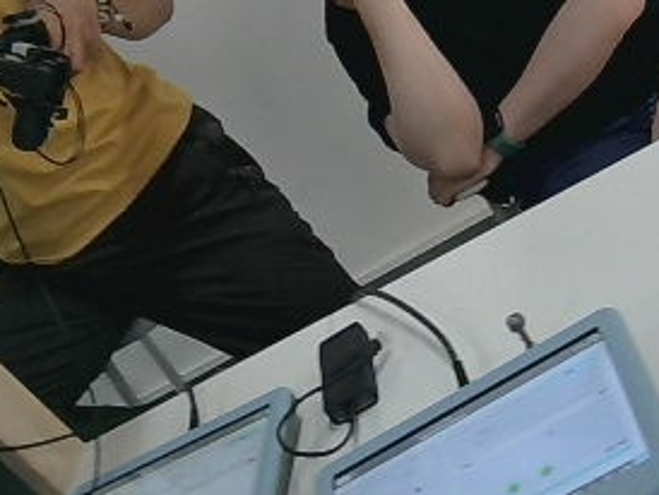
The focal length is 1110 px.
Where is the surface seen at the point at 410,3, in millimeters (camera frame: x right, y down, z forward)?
(109, -328, 1520)

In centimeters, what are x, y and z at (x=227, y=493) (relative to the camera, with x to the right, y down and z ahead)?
(-8.6, 20.8, 92.9)

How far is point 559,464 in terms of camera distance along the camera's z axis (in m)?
0.761

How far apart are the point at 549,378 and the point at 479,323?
15.6 centimetres

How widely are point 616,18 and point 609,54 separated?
0.154ft

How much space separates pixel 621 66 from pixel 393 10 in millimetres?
307

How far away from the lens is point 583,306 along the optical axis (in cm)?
93.6

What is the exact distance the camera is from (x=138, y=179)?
5.034 feet

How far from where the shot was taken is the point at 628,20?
4.634ft

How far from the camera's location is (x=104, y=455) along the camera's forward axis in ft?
3.616

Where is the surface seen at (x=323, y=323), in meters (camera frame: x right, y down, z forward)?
(-0.006, 0.077, 1.127)

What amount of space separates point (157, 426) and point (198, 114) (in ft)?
2.080

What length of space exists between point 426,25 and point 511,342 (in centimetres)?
69.4

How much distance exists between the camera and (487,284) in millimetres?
1031

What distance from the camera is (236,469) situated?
94.9cm

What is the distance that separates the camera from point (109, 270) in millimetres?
1573

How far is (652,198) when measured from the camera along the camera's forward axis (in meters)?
1.012
